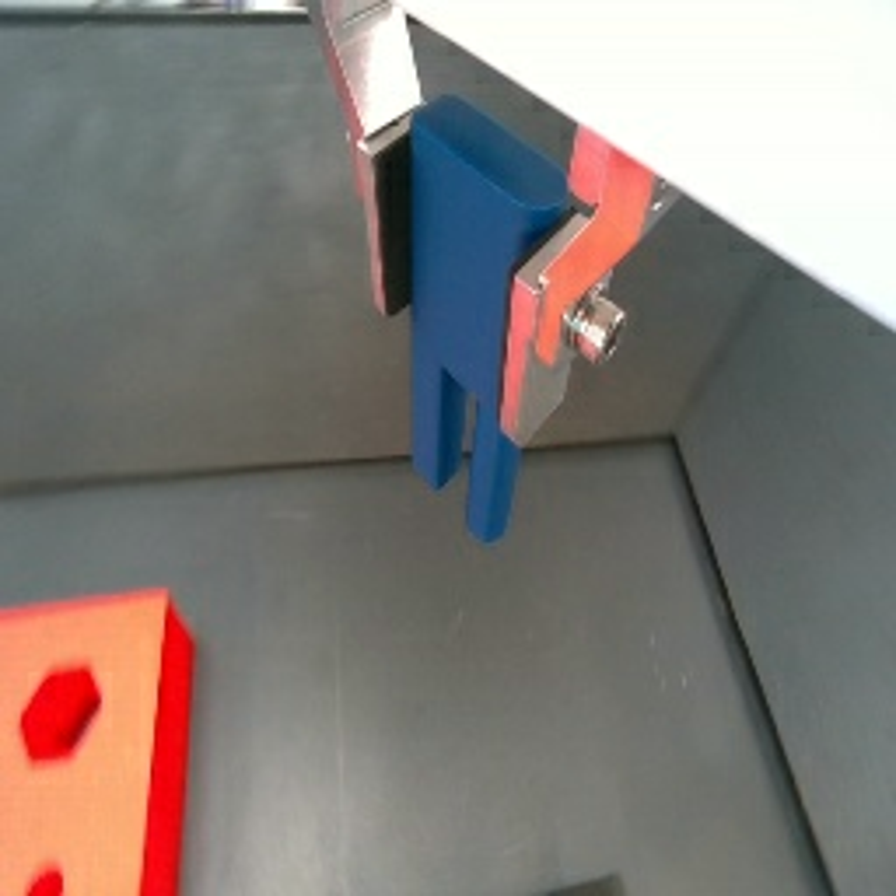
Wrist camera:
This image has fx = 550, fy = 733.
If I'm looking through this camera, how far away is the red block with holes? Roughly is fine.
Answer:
From the look of it, the red block with holes is 27 cm from the camera.
